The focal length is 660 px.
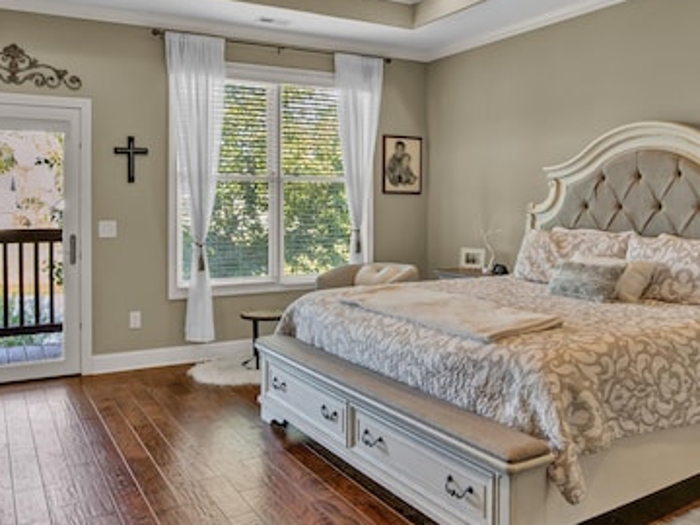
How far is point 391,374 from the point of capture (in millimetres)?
2996

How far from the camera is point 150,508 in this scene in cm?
286

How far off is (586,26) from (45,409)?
443 cm

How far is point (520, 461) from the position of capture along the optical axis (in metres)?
2.21

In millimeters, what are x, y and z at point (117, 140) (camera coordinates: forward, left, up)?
(4871, 1753, 922)

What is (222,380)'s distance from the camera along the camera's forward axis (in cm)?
474

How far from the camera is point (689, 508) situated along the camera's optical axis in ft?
9.30

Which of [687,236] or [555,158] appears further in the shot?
[555,158]

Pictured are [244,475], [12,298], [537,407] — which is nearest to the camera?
[537,407]

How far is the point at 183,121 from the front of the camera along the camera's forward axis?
16.4ft

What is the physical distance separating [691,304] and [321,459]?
6.86 feet

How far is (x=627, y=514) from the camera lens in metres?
2.81

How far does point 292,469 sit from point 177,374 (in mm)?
1953

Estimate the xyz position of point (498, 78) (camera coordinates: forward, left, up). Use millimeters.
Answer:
(5356, -1238, 1535)

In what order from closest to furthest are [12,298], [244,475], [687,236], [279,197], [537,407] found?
[537,407] → [244,475] → [687,236] → [12,298] → [279,197]

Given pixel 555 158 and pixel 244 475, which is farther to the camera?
pixel 555 158

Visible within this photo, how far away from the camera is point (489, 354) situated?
8.38 ft

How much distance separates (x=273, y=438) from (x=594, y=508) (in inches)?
68.4

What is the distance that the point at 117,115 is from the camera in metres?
4.85

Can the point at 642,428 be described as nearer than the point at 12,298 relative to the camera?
Yes

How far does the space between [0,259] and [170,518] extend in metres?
2.77

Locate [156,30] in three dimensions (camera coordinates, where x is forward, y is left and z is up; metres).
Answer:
(4.89, 1.49, 1.79)

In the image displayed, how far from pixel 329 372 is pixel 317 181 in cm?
287
